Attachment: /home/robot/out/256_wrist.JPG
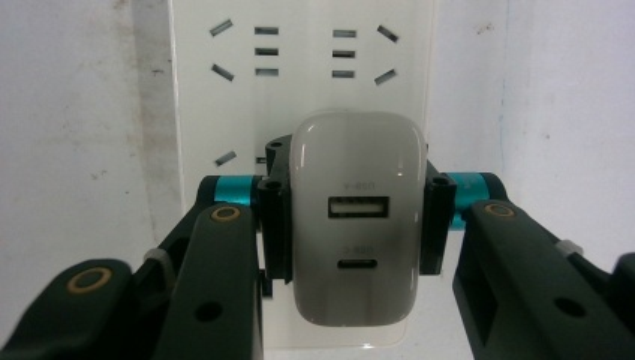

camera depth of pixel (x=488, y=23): 5.3 inches
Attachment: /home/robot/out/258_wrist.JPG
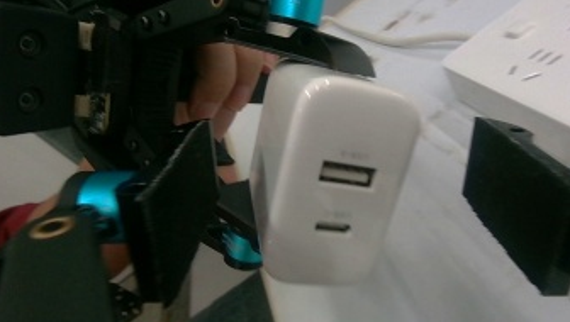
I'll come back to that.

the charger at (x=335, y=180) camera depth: 3.4 inches
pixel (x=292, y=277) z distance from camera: 3.6 inches
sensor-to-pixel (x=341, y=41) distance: 4.0 inches
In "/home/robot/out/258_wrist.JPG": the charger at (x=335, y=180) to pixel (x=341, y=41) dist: 1.6 inches
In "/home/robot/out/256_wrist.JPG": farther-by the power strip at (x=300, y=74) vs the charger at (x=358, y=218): 1.0 inches
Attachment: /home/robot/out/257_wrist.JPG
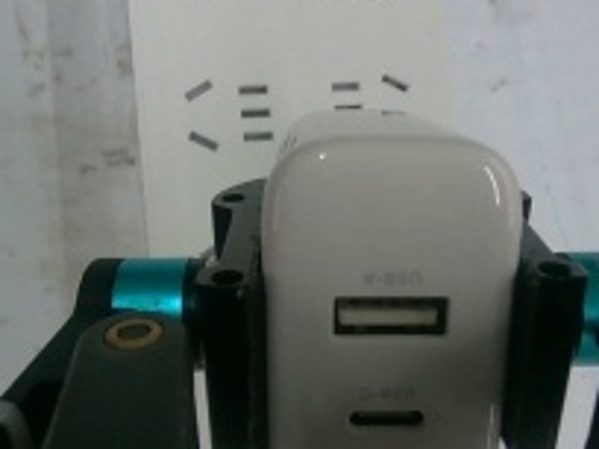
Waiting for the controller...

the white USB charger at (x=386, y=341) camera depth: 3.4 inches
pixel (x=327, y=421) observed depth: 3.5 inches
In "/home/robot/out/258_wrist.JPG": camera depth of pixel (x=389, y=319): 6.8 inches
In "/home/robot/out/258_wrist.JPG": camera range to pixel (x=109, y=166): 6.2 inches
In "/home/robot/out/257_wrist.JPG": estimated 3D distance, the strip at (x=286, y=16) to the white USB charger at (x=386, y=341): 4.6 inches
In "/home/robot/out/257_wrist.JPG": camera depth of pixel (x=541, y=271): 3.3 inches
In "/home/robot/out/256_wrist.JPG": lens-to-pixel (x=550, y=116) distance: 5.7 inches
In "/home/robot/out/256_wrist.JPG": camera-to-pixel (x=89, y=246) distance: 5.8 inches
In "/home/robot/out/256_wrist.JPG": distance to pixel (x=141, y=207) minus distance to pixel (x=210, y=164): 1.2 inches
